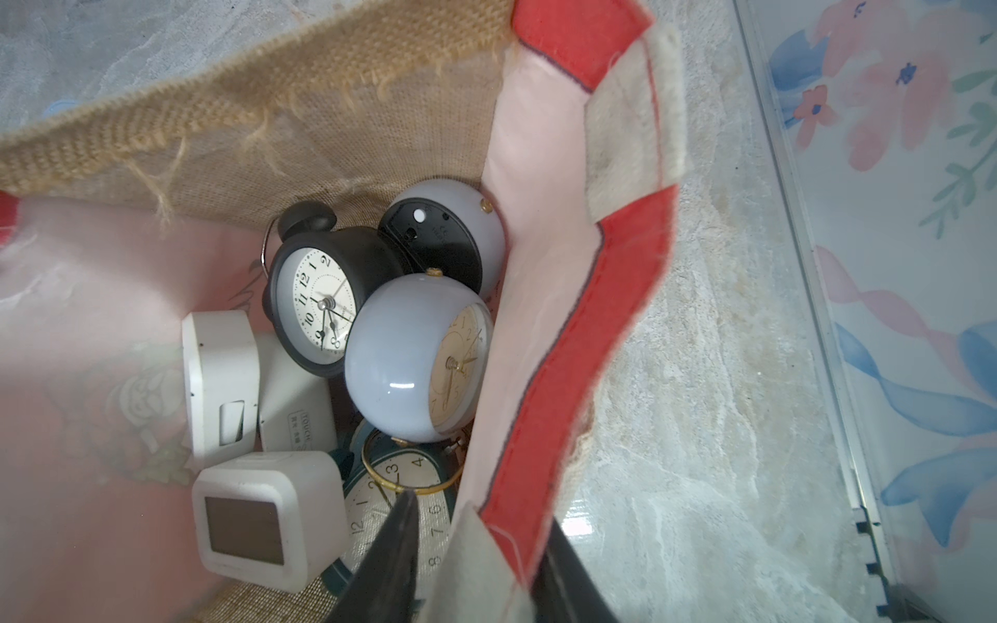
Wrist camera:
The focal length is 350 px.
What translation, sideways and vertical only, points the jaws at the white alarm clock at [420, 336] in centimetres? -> left by 3.1 centimeters / up by 0.2 centimeters
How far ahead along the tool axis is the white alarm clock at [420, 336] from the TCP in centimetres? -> 8.5 centimeters
